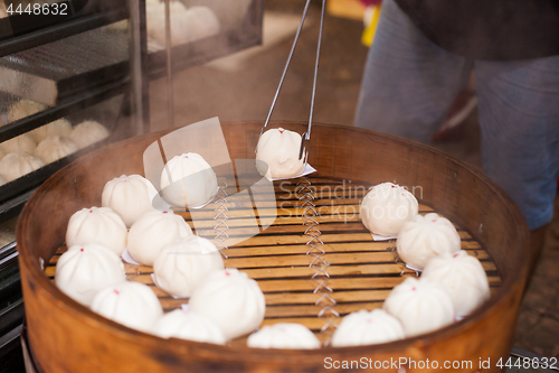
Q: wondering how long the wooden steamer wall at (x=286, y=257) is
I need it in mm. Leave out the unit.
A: 684
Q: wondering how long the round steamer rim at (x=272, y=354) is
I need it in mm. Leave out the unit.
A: 519
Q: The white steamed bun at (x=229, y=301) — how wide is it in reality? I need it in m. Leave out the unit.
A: 0.086
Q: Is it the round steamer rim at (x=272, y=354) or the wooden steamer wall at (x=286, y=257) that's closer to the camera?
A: round steamer rim
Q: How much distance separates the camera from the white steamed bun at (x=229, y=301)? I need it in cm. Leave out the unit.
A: 87.3
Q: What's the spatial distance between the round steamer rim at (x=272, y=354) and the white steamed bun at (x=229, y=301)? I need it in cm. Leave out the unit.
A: 13.9
